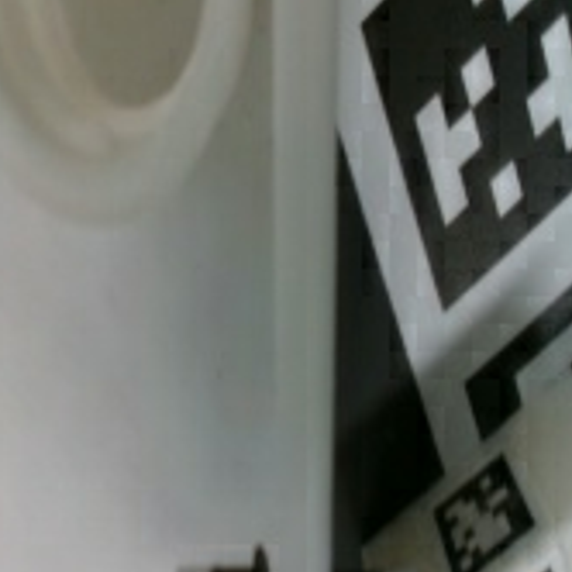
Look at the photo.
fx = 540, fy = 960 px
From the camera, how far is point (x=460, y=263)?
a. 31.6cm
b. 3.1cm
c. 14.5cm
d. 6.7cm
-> c
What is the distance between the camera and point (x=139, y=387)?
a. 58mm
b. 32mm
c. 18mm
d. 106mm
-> d
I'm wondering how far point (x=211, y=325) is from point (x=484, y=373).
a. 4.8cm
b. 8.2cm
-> b
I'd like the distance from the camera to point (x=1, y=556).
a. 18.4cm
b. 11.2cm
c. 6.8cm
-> b
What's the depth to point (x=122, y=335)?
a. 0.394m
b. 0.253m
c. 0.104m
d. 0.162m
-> c
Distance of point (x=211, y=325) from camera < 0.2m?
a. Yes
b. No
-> a
